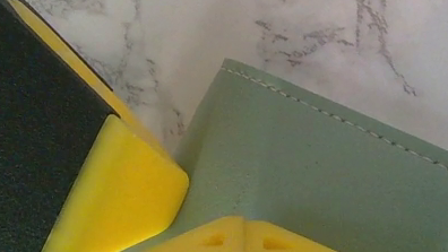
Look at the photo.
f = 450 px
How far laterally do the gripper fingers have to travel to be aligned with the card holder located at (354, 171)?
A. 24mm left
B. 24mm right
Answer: B. 24mm right
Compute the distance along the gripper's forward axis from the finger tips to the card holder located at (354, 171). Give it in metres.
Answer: 0.008m
